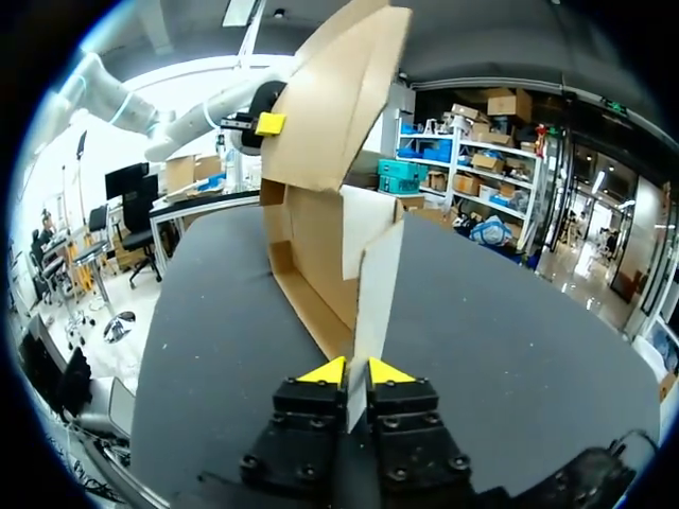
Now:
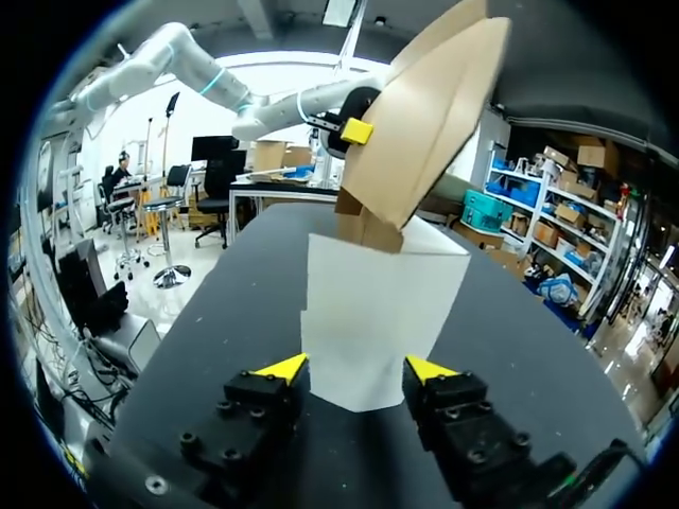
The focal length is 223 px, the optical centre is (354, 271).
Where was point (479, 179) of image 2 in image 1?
[389, 148]
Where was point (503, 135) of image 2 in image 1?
[408, 101]
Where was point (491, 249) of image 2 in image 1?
[415, 210]
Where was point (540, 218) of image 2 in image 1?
[457, 171]
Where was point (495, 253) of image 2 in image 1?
[420, 212]
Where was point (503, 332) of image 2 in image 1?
[446, 275]
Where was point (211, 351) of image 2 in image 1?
[187, 373]
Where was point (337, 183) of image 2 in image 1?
[252, 183]
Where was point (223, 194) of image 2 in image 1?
[144, 225]
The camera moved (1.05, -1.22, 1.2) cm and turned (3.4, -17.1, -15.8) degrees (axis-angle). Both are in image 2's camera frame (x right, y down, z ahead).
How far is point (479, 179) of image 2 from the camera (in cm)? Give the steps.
Match in image 1: (389, 148)
Lens distortion: too large to triangulate
Depth by eye ≈ 302.4 cm
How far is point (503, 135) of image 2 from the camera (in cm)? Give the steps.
Match in image 1: (408, 101)
Lens distortion: too large to triangulate
Depth by eye ≈ 264.5 cm
